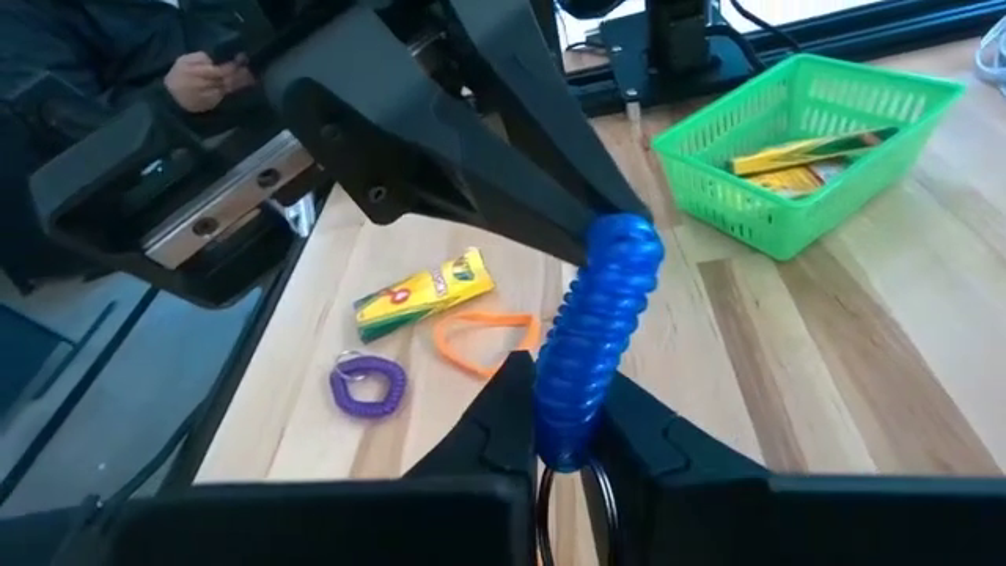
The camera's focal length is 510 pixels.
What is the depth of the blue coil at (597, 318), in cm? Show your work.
Physical size ≈ 4.0 cm
Endpoints: (542, 458), (638, 217)
Size in pixels = sqrt((638 - 542)^2 + (458 - 217)^2) = 259 px
Depth = focal length * physical size / size in pixels = 510 * 4.0 / 259 = 7.9 cm
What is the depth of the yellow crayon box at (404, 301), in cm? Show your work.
Physical size ≈ 9.3 cm
Endpoints: (357, 323), (484, 267)
Size in pixels = sqrt((484 - 357)^2 + (323 - 267)^2) = 139 px
Depth = focal length * physical size / size in pixels = 510 * 9.3 / 139 = 34.1 cm
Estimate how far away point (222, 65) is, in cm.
100.3
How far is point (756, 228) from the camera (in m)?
0.306
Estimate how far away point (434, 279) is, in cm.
35.1
